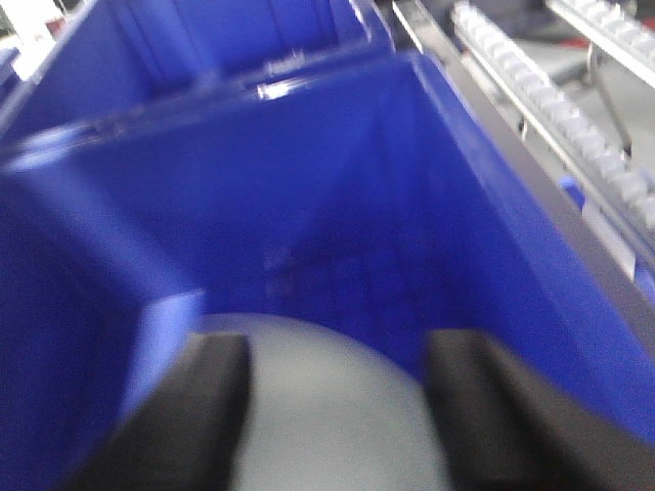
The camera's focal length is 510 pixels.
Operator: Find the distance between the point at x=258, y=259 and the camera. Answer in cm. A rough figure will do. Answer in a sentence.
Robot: The distance from the camera to the point at x=258, y=259 comes out to 46 cm.
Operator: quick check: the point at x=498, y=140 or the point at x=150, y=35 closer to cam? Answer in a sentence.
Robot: For the point at x=498, y=140 versus the point at x=150, y=35, closer to the camera is the point at x=498, y=140.
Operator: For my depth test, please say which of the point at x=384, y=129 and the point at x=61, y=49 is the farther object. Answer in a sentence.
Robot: Between the point at x=384, y=129 and the point at x=61, y=49, the more distant from the lens is the point at x=61, y=49.
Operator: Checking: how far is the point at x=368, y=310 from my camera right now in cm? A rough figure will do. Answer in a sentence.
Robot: The z-distance from the camera to the point at x=368, y=310 is 41 cm.
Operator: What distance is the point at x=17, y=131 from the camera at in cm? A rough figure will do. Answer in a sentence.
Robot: The point at x=17, y=131 lies at roughly 44 cm from the camera.
